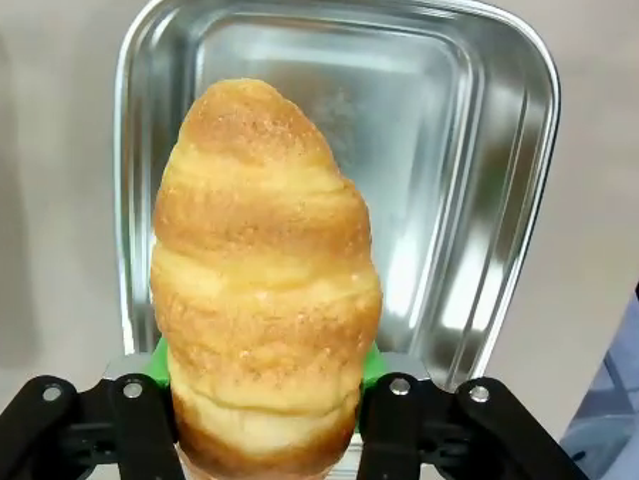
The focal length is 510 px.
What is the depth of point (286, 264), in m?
0.093
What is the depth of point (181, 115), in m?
0.182
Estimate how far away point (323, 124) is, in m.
0.192
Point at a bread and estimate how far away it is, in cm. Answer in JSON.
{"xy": [266, 284], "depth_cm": 9.2}
